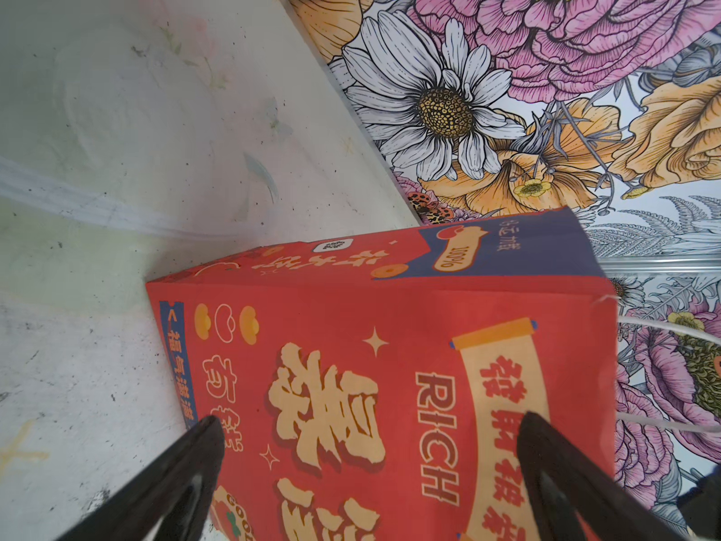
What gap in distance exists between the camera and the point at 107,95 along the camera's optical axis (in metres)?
0.208

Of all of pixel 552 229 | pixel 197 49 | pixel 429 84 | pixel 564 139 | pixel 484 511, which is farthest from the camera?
pixel 564 139

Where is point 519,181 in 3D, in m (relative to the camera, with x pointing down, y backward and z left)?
(-0.166, -0.588, -0.318)

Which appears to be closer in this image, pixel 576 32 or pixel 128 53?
pixel 128 53

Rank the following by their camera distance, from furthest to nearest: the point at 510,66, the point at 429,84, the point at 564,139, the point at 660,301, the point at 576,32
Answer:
the point at 660,301 > the point at 564,139 > the point at 429,84 > the point at 510,66 > the point at 576,32

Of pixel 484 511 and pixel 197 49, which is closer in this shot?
pixel 484 511

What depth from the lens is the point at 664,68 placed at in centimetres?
36.2

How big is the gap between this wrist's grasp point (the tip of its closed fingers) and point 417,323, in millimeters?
50

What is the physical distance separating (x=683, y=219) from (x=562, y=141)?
0.367m

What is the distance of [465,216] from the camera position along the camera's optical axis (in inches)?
28.87

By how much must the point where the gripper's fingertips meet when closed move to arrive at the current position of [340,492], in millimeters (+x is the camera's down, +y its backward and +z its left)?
(62, -68, 13)

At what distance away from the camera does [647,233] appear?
660 mm

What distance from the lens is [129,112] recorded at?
0.717 ft

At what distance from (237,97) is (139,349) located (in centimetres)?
22.4

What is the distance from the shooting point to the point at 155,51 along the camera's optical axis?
0.764ft

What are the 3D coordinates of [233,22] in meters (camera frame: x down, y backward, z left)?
(-0.225, -0.292, 0.123)

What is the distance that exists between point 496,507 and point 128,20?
0.354 metres

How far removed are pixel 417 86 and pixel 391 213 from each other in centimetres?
21.1

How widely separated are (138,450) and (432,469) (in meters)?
0.209

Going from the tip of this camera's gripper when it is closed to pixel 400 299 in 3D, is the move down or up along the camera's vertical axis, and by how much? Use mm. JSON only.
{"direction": "up", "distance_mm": 36}

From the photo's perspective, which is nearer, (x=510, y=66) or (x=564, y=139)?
(x=510, y=66)

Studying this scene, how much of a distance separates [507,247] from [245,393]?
0.552 ft

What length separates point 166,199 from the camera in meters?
0.240

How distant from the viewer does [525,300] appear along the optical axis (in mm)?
112

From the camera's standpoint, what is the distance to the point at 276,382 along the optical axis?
17.5cm

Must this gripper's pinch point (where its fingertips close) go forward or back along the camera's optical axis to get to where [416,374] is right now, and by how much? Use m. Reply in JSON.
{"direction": "forward", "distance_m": 0.040}

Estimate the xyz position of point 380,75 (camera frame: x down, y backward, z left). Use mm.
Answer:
(-275, -447, -31)
